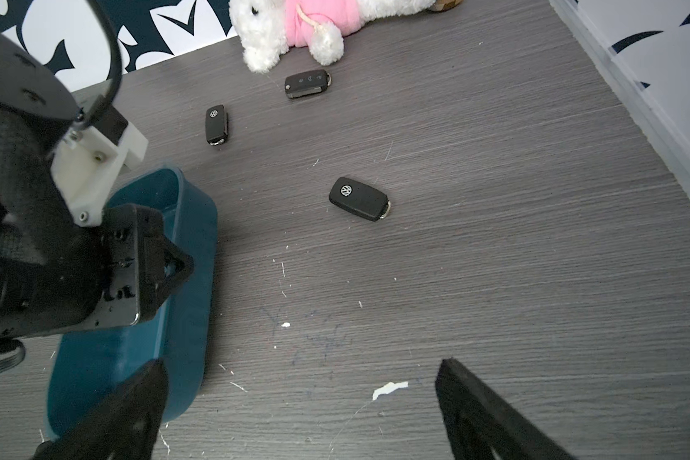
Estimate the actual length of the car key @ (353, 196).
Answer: About 6.9 cm
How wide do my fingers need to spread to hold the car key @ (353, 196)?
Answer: About 3.4 cm
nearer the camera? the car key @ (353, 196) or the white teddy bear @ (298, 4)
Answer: The car key
